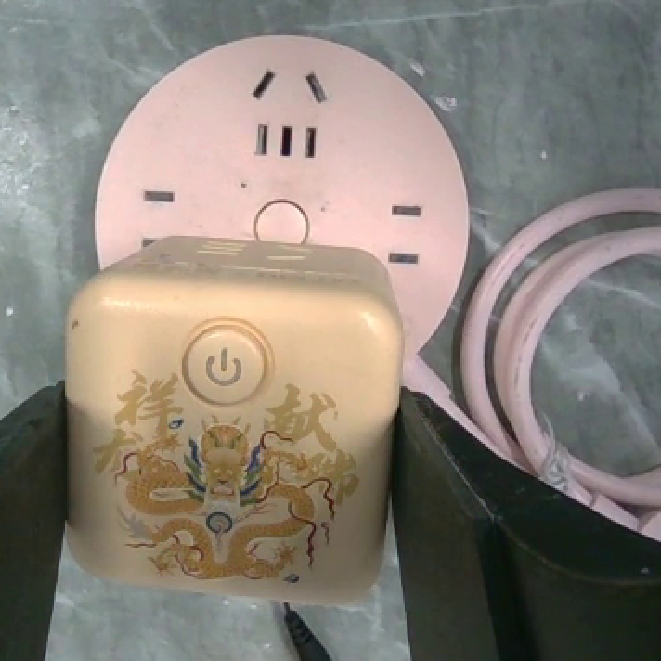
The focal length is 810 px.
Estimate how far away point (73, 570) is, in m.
0.26
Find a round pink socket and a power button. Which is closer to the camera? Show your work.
Round pink socket: pixel (281, 143), depth ≈ 21.4 cm
Power button: pixel (225, 357), depth ≈ 13.0 cm
Depths: 13.0 < 21.4
Answer: power button
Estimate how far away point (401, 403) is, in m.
0.13
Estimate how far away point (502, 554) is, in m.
0.08
